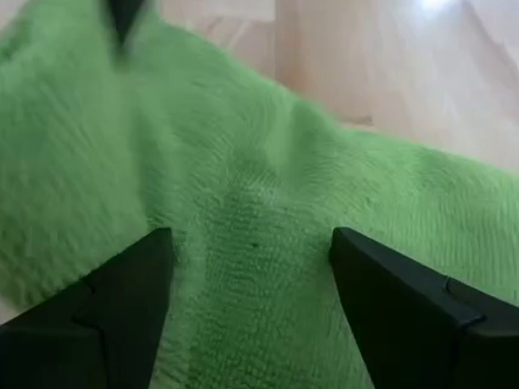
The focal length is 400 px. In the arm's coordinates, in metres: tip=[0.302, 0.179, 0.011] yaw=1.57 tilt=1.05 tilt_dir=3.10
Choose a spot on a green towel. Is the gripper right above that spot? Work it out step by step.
Green towel: at (78, 147)
Going straight down, the gripper lands at: (256, 256)
Error right in the image ≈ -0.046 m
Error up in the image ≈ 0.007 m
Image right, in the arm's axes = (cos(yaw), sin(yaw)) = (cos(1.57), sin(1.57)) = (0.001, 1.000)
Image up, in the arm's axes = (-sin(yaw), cos(yaw)) = (-1.000, 0.001)
Move = error right × image right + error up × image up = -0.046 × (0.001, 1.000) + 0.007 × (-1.000, 0.001) = (-0.007, -0.046) m
New position = tip + move = (0.302, 0.179) + (-0.007, -0.046) = (0.295, 0.133) m
Length of the move = √((-0.007)² + (-0.046)²) = 0.047 m
Lined up (within 0.02 m)? 0.047 ≥ 0.02, so no
